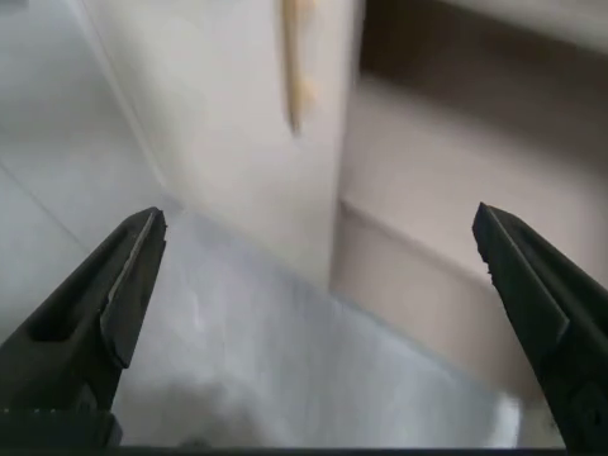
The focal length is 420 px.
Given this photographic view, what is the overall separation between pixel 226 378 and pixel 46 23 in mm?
689

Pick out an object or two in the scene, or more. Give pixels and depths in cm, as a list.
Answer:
- shelf (483, 151): 55.5 cm
- handle (295, 63): 40.1 cm

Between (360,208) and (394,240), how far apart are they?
0.07 meters

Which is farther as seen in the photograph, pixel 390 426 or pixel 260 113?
pixel 390 426

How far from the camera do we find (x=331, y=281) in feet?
2.65

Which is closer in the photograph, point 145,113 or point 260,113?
point 260,113

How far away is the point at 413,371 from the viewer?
765 millimetres

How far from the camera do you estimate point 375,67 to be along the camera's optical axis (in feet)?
2.12

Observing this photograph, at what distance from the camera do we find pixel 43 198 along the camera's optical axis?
68.7 centimetres

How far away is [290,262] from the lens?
841 millimetres

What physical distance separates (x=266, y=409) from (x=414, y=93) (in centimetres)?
63.4

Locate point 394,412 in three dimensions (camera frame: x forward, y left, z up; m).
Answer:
(0.743, -0.162, -0.330)

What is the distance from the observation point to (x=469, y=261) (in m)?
0.50

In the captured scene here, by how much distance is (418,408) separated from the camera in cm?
74.0

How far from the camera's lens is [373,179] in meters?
0.56

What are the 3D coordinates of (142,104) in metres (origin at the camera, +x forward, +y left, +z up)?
(0.671, 0.266, 0.204)

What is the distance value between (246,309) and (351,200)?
16.84 inches

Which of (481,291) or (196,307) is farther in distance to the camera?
(196,307)
